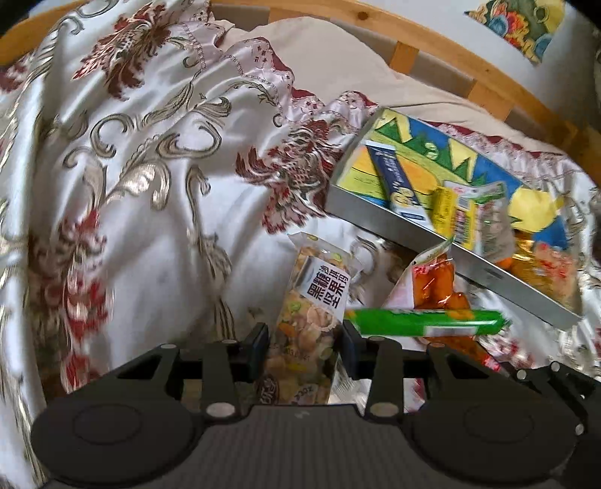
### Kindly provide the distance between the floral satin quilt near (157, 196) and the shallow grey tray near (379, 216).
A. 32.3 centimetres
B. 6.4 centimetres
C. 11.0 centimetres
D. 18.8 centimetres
D

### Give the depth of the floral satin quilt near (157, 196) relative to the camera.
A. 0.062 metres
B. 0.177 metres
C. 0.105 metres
B

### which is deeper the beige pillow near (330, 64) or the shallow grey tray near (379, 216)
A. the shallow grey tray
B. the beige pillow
B

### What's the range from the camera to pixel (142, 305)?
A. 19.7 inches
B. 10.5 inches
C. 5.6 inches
C

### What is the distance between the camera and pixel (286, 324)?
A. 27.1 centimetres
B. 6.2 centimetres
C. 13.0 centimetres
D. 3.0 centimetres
C

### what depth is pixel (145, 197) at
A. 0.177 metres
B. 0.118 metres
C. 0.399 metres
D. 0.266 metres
A

